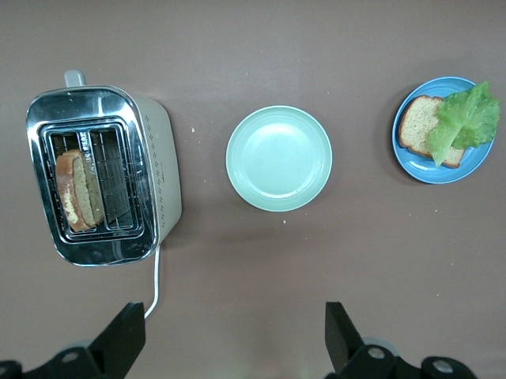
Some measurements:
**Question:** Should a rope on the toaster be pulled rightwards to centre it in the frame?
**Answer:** yes

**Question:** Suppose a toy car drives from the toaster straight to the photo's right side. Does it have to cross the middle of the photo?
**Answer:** yes

